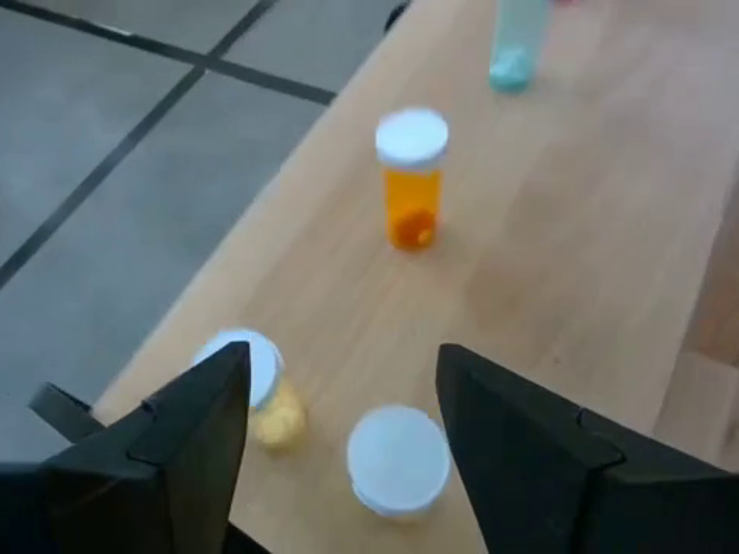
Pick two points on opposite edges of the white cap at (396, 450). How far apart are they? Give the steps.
Actual span ≈ 2.7 cm
Edge pixels: (392, 405), (404, 515)
Apparent span = √((404 − 392)² + (515 − 405)²) = 111 px
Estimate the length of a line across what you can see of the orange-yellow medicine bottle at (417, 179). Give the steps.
Actual span ≈ 2.2 cm
Edge pixels: (384, 179), (441, 179)
Apparent span = 441 − 384 = 57 px
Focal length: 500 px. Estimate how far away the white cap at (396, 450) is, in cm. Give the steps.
Distance = focal length × actual span ÷ apparent span = 500 × 2.7 ÷ 111 = 12.2 cm
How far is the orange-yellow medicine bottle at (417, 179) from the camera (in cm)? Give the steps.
Distance = focal length × actual span ÷ apparent span = 500 × 2.2 ÷ 57 = 19.3 cm
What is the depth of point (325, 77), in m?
1.772
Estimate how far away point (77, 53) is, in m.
2.148
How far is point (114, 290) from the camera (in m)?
1.479
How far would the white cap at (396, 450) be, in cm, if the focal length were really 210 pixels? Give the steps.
Distance = focal length × actual span ÷ apparent span = 210 × 2.7 ÷ 111 = 5.1 cm
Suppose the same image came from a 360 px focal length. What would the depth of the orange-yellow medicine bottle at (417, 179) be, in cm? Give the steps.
Distance = focal length × actual span ÷ apparent span = 360 × 2.2 ÷ 57 = 13.9 cm
